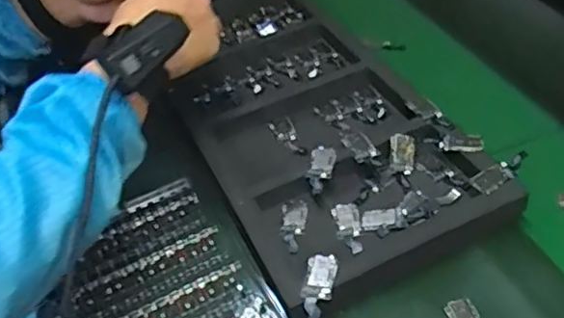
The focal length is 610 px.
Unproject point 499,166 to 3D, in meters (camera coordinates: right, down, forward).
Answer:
(0.188, 0.006, 0.513)

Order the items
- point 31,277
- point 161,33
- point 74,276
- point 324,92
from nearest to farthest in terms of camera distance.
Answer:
point 31,277 < point 161,33 < point 74,276 < point 324,92

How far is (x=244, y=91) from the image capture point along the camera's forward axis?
2.297 ft

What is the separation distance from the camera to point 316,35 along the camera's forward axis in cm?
74.0

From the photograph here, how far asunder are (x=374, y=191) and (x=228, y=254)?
14.1 centimetres

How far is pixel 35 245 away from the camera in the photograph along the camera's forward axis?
397mm

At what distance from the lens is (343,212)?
0.53 metres

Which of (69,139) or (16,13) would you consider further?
(16,13)

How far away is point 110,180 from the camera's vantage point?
447 mm

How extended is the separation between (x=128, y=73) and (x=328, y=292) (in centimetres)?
21.7

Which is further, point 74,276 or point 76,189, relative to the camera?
point 74,276

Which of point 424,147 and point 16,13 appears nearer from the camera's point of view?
point 424,147

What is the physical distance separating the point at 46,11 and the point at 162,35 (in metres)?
0.27

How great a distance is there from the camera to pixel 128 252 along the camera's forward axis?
1.794ft

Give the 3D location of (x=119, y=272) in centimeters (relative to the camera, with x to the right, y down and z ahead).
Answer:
(-13.8, 9.7, 53.0)

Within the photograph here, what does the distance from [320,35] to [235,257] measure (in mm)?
330

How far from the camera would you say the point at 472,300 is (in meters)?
0.45

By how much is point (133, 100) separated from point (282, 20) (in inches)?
13.41

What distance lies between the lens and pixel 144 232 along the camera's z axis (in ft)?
1.85

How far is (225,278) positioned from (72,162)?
0.16 m

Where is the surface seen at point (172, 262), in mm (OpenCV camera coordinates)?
(-95, 90, 534)

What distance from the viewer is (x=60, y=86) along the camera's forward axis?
44.0cm

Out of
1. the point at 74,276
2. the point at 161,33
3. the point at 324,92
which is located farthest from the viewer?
the point at 324,92
